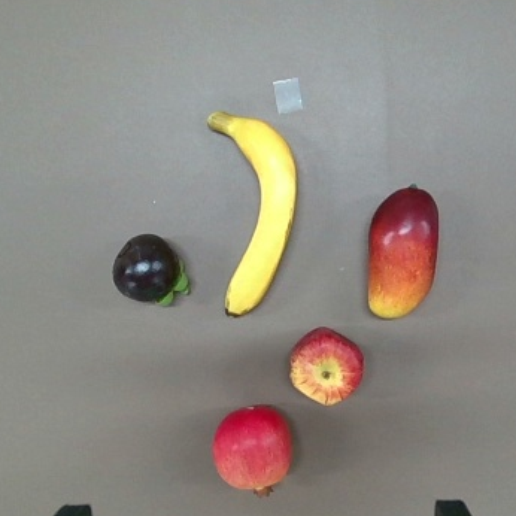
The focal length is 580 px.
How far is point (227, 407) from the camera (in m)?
0.591
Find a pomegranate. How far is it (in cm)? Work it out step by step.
Position in the image: (251, 439)
Endpoints: (252, 406), (252, 489)
Size in the image = 489 − 406 = 83 px
Actual size ≈ 7.7 cm
Depth = focal length × actual size ÷ size in the image = 580 × 7.7 ÷ 83 = 53.8 cm
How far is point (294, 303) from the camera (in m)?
0.574
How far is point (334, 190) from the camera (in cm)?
55.8
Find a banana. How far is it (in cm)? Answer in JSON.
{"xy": [267, 152], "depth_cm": 51.7}
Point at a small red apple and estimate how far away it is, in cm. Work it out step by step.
Position in the image: (324, 358)
Endpoints: (294, 347), (358, 385)
Size in the image = √((358 − 294)² + (385 − 347)²) = 74 px
Actual size ≈ 6.8 cm
Depth = focal length × actual size ÷ size in the image = 580 × 6.8 ÷ 74 = 53.3 cm
